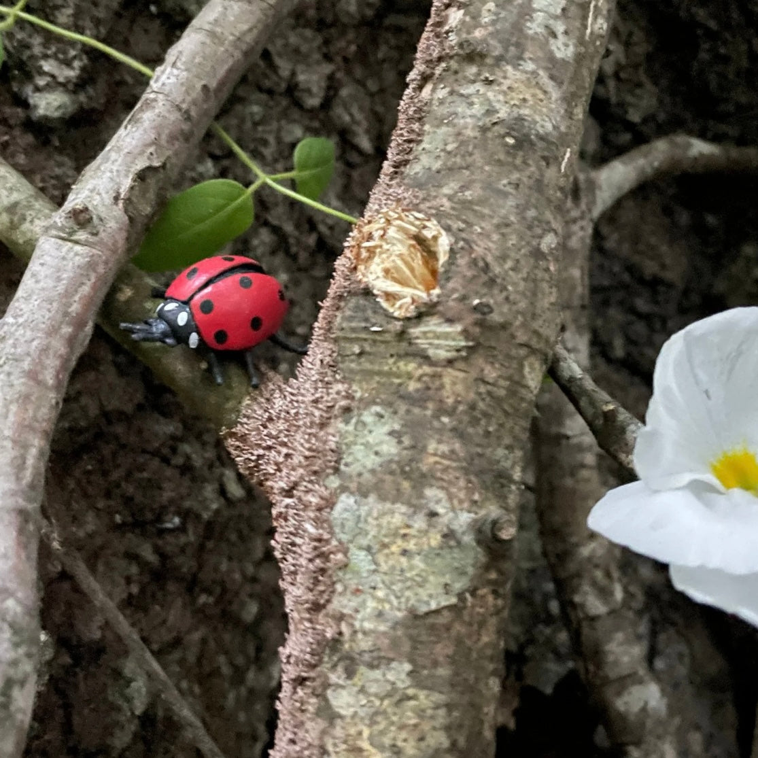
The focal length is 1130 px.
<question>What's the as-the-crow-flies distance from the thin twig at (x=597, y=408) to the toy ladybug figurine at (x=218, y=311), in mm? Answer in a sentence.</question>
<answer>The thin twig at (x=597, y=408) and the toy ladybug figurine at (x=218, y=311) sit about 98 mm from each other.</answer>
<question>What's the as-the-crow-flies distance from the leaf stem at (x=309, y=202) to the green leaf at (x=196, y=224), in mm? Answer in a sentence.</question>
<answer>The leaf stem at (x=309, y=202) and the green leaf at (x=196, y=224) sit about 31 mm from each other.</answer>
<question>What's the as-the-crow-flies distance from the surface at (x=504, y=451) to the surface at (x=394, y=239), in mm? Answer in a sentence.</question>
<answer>The surface at (x=504, y=451) and the surface at (x=394, y=239) sit about 51 mm from each other.</answer>
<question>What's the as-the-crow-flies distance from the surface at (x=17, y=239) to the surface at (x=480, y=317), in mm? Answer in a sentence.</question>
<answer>The surface at (x=17, y=239) and the surface at (x=480, y=317) sit about 126 mm from each other.</answer>
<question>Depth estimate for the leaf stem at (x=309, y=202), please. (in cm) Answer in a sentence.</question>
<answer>The leaf stem at (x=309, y=202) is at a depth of 30.5 cm.</answer>
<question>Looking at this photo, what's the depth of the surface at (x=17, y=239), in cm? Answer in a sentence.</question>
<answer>Measured from the camera, the surface at (x=17, y=239) is 28.9 cm away.</answer>
